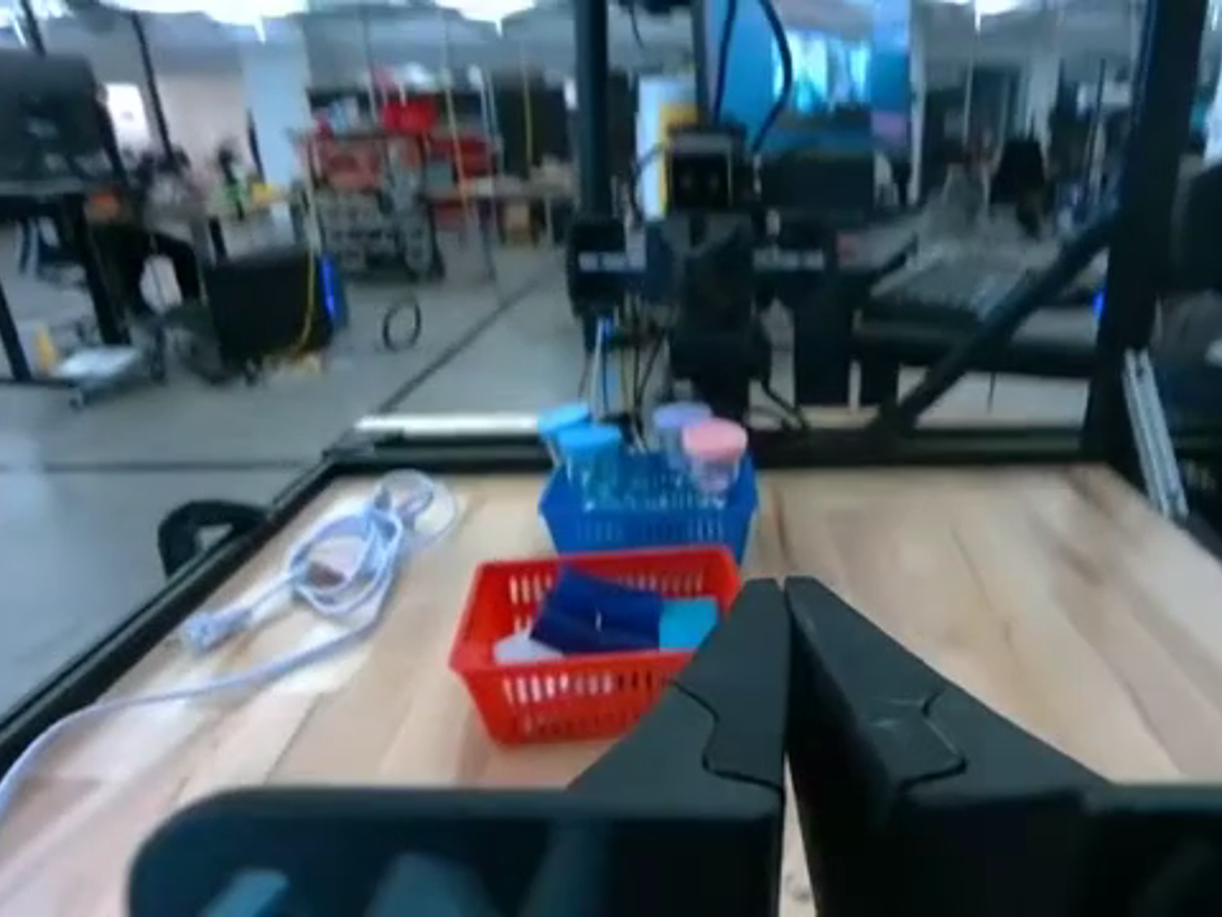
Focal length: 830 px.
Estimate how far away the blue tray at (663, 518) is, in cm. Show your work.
Physical size: about 14.5 cm
Edges: (543, 499), (754, 511)
Size in the image = sqrt((754 - 543)^2 + (511 - 499)^2) = 211 px
Depth = focal length * physical size / size in the image = 830 * 14.5 / 211 = 57.0 cm
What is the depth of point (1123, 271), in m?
0.69
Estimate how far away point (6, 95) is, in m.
3.12
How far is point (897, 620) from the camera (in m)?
0.52
